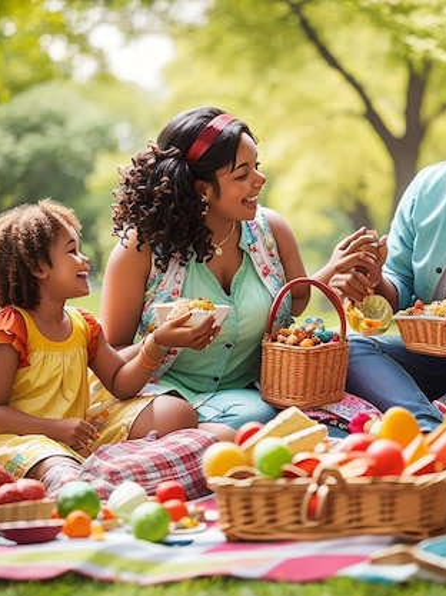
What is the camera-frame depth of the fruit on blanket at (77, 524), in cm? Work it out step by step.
Opposite edges: (62, 527), (92, 527)
Physical size across the view ≈ 10.4 cm
Size in pixels = 92 - 62 = 30 px
Focal length ≈ 1110 px
Depth = focal length * physical size / size in pixels = 1110 * 10.4 / 30 = 384.8 cm
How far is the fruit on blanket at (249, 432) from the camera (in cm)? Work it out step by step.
Opposite edges: (235, 443), (260, 422)
Physical size across the view ≈ 12.4 cm
Size in pixels = sqrt((260 - 235)^2 + (443 - 422)^2) = 33 px
Depth = focal length * physical size / size in pixels = 1110 * 12.4 / 33 = 417.1 cm
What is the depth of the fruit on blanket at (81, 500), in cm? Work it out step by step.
Opposite edges: (56, 500), (100, 500)
Physical size across the view ≈ 16.1 cm
Size in pixels = 100 - 56 = 44 px
Depth = focal length * physical size / size in pixels = 1110 * 16.1 / 44 = 406.2 cm
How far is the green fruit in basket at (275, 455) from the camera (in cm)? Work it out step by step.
Opposite edges: (252, 455), (293, 455)
Physical size across the view ≈ 13.4 cm
Size in pixels = 293 - 252 = 41 px
Depth = focal length * physical size / size in pixels = 1110 * 13.4 / 41 = 362.8 cm
